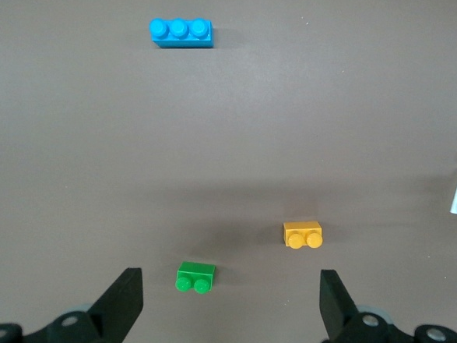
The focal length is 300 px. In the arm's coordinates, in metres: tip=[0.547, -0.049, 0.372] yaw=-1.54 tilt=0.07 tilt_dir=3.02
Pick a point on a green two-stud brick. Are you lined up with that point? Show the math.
Green two-stud brick: at (195, 277)
Going straight down, the gripper lands at: (248, 163)
Offset right in the picture ≈ -0.096 m
Offset up in the picture ≈ -0.193 m
Picture right, in the arm's axes = (cos(yaw), sin(yaw)) = (cos(-1.54), sin(-1.54)) = (0.031, -1.000)
Picture up, in the arm's axes = (-sin(yaw), cos(yaw)) = (1.000, 0.031)
Move = offset right * picture right + offset up * picture up = -0.096 * (0.031, -1.000) + (-0.193) * (1.000, 0.031) = (-0.196, 0.090) m
Goal = tip + move = (0.547, -0.049) + (-0.196, 0.090) = (0.351, 0.041) m
Distance to move = sqrt((-0.196)^2 + 0.090^2) = 0.216 m
Lined up (within 0.02 m)? 0.216 >= 0.02, so no
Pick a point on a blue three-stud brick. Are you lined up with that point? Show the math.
Blue three-stud brick: at (180, 32)
Going straight down, the gripper lands at: (248, 163)
Offset right in the picture ≈ -0.100 m
Offset up in the picture ≈ 0.215 m
Picture right, in the arm's axes = (cos(yaw), sin(yaw)) = (cos(-1.54), sin(-1.54)) = (0.031, -1.000)
Picture up, in the arm's axes = (-sin(yaw), cos(yaw)) = (1.000, 0.031)
Move = offset right * picture right + offset up * picture up = -0.100 * (0.031, -1.000) + 0.215 * (1.000, 0.031) = (0.212, 0.107) m
Goal = tip + move = (0.547, -0.049) + (0.212, 0.107) = (0.759, 0.058) m
Distance to move = sqrt(0.212^2 + 0.107^2) = 0.237 m
Lined up (within 0.02 m)? 0.237 >= 0.02, so no
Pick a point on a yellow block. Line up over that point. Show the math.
Yellow block: at (302, 234)
Going straight down, the gripper lands at: (248, 163)
Offset right in the picture ≈ 0.091 m
Offset up in the picture ≈ -0.118 m
Picture right, in the arm's axes = (cos(yaw), sin(yaw)) = (cos(-1.54), sin(-1.54)) = (0.031, -1.000)
Picture up, in the arm's axes = (-sin(yaw), cos(yaw)) = (1.000, 0.031)
Move = offset right * picture right + offset up * picture up = 0.091 * (0.031, -1.000) + (-0.118) * (1.000, 0.031) = (-0.115, -0.095) m
Goal = tip + move = (0.547, -0.049) + (-0.115, -0.095) = (0.432, -0.144) m
Distance to move = sqrt((-0.115)^2 + (-0.095)^2) = 0.149 m
Lined up to begin with (within 0.02 m)? 0.149 >= 0.02, so no
